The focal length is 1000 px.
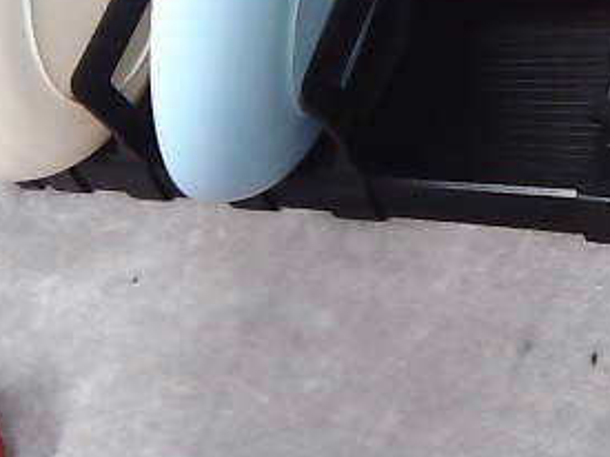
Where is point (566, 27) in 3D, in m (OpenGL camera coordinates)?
(0.104, 0.080, -0.399)

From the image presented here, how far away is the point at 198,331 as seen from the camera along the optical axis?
419mm

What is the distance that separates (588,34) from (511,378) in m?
0.144

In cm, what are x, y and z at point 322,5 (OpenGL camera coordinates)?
(0.6, 7.5, -34.5)

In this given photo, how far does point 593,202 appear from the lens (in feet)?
1.091

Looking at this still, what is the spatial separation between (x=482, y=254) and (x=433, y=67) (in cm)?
9.2

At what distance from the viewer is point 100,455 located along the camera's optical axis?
411mm

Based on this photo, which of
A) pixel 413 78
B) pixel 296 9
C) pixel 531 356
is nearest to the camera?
pixel 296 9

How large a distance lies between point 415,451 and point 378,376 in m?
0.034

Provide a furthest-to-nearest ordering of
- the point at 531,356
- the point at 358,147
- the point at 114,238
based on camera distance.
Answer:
the point at 114,238 > the point at 358,147 > the point at 531,356

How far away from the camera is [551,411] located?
324 mm

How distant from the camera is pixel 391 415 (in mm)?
353

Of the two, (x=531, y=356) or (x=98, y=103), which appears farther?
(x=98, y=103)

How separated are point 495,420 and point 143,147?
20.8 centimetres

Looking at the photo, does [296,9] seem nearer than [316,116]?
Yes

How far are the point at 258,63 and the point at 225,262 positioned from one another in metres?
0.144

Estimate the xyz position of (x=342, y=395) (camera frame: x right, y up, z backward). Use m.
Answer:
(0.014, -0.062, -0.367)

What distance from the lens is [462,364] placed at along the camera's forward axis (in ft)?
1.146

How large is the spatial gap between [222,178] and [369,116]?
0.077m

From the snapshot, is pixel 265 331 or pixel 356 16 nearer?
pixel 356 16

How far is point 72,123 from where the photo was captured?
1.425ft

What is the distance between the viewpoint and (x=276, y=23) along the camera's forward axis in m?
0.300

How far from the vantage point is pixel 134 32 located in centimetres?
43.7
